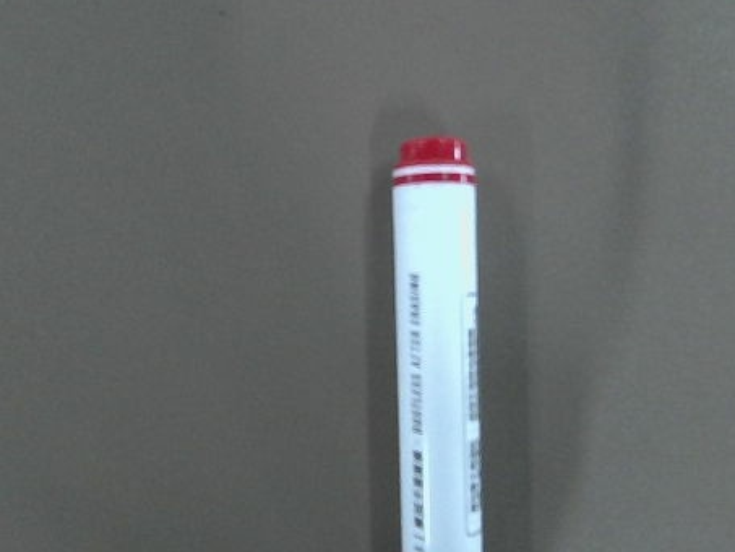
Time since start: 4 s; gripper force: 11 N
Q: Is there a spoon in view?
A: No, there's no spoon.
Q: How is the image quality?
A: The image is dim, grainy and slightly blurry.
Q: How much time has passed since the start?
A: 4 seconds have passed since the start.
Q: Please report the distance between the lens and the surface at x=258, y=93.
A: 6.0 inches.
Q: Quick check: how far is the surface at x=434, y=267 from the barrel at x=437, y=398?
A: 0.9 inches.
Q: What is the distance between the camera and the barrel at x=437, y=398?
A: 5.2 inches.
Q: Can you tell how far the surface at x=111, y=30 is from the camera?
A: 6.1 inches.
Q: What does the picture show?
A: A white marker with a red end and printed text along its side, against a plain grey-brown surface.
